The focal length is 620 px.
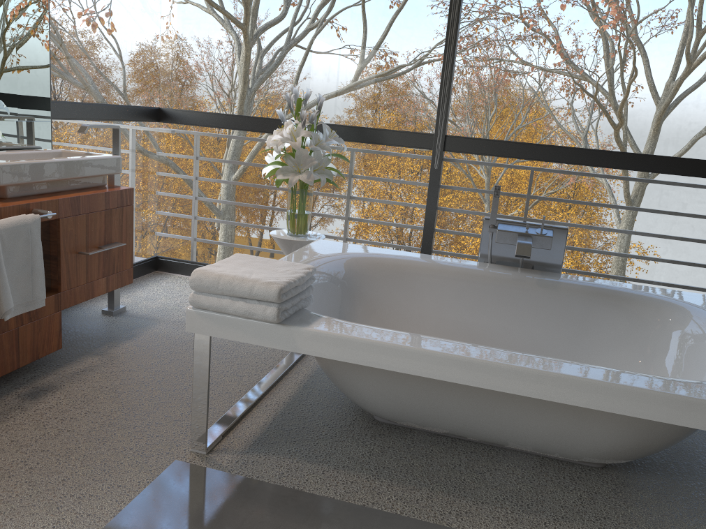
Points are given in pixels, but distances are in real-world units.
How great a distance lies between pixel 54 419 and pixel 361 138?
224 cm

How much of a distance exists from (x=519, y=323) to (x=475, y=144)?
117 cm

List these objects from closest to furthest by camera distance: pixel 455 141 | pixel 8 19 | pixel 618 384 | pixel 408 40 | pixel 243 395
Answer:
pixel 618 384 → pixel 243 395 → pixel 8 19 → pixel 455 141 → pixel 408 40

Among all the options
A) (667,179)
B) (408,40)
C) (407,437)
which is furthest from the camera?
(408,40)

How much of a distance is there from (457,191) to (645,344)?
5082 cm

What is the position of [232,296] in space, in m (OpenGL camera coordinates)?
(-0.38, -0.10, -1.93)

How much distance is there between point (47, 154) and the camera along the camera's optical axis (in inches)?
114

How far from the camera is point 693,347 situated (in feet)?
7.97

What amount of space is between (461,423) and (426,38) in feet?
13.0

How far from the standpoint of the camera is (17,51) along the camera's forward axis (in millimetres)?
2791

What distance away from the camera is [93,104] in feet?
11.0

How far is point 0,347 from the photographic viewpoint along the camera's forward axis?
7.69ft

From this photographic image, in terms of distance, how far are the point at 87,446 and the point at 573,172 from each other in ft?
18.3

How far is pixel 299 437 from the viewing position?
224cm

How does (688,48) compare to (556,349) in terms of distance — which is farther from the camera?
(688,48)

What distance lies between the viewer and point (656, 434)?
6.41ft

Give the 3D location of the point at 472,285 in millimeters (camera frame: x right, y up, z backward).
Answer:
(551, -95, -2858)

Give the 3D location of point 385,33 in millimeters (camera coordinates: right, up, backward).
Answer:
(799, 5635, -15020)

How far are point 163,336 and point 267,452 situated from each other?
3.89ft

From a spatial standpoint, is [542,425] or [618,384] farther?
[542,425]

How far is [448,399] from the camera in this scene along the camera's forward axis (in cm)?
208

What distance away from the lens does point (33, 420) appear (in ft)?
7.18

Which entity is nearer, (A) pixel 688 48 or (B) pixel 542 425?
(B) pixel 542 425
